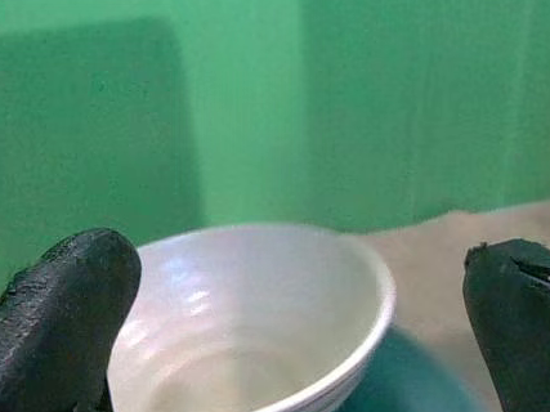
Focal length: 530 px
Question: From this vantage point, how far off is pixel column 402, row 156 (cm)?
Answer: 40.0 cm

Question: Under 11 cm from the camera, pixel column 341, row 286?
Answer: No

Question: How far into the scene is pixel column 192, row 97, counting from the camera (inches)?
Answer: 13.6 in

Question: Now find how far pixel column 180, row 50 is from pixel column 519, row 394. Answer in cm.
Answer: 29.8 cm

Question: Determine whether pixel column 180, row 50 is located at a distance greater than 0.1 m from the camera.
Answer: Yes

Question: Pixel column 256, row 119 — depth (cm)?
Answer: 36.2 cm

